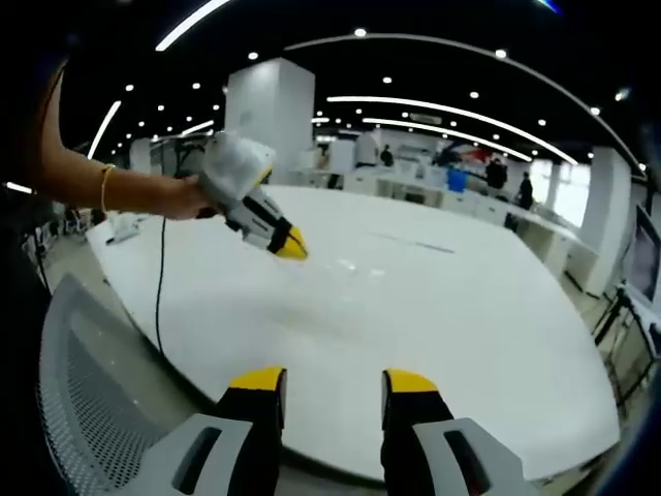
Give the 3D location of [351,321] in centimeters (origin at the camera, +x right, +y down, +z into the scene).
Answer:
(3.1, 8.6, 31.5)

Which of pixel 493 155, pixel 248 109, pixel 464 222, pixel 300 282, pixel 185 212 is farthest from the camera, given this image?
pixel 493 155

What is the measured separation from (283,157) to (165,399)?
2.765 m

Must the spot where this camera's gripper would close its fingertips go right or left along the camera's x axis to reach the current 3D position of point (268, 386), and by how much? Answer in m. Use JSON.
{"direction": "left", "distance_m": 0.039}

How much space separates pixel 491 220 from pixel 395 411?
8.547 ft

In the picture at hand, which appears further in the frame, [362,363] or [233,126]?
[233,126]

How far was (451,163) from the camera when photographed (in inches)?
166.83

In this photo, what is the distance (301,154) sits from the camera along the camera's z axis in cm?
257.4

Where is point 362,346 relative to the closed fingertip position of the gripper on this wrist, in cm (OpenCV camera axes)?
(3.0, 5.4, 14.6)

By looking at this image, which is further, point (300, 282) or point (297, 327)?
point (300, 282)

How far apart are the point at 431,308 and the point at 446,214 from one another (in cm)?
85.0

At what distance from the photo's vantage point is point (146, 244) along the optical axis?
20.07 inches

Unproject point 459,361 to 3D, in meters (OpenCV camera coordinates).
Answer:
(0.177, 0.135, 0.244)

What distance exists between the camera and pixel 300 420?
178 millimetres

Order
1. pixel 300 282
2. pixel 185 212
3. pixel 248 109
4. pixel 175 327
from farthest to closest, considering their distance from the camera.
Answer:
pixel 248 109 → pixel 300 282 → pixel 175 327 → pixel 185 212

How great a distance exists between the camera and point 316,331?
0.295 metres

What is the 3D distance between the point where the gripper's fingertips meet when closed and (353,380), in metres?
0.127

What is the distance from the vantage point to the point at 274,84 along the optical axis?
5.940 ft

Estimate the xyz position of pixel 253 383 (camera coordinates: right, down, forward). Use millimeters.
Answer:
(-34, 53, 82)

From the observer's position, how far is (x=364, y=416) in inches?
7.25

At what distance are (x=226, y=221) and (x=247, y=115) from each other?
2665mm

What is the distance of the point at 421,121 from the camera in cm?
396.5

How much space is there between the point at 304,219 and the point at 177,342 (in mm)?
575

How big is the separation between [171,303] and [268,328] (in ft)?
0.629

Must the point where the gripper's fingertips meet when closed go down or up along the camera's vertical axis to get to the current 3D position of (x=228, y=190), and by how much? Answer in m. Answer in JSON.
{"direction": "up", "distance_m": 0.134}

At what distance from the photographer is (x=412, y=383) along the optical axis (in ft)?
0.278

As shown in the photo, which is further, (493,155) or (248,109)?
(493,155)
